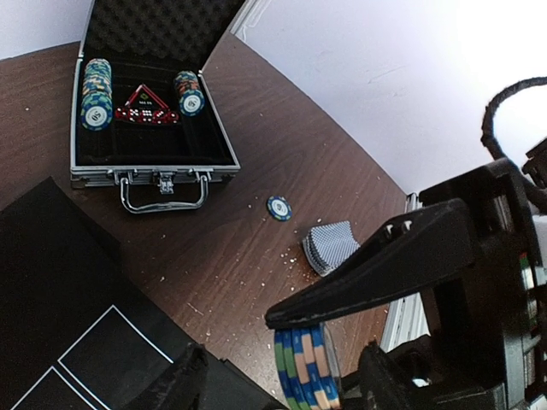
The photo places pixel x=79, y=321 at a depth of 7 inches.
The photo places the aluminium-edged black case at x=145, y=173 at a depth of 11 inches.
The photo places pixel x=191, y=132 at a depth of 15 inches.
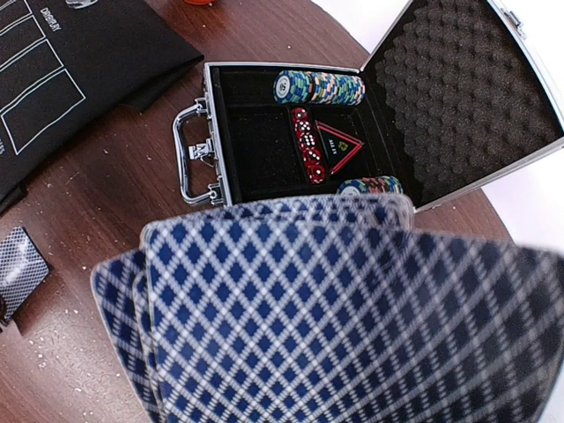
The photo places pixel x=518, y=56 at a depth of 7 inches.
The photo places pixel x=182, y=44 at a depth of 12 inches.
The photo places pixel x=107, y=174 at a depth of 10 inches.
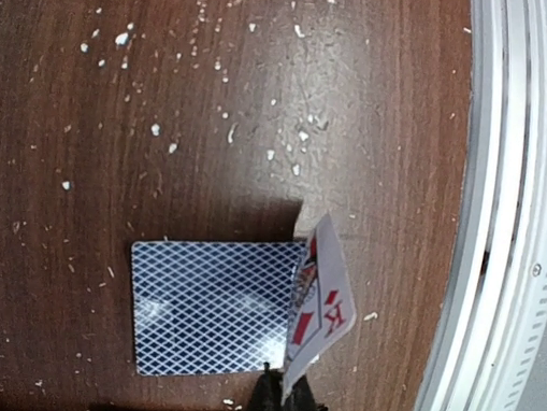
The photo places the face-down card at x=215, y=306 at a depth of 6 inches.
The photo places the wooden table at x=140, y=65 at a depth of 5 inches.
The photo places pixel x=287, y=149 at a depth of 6 inches.
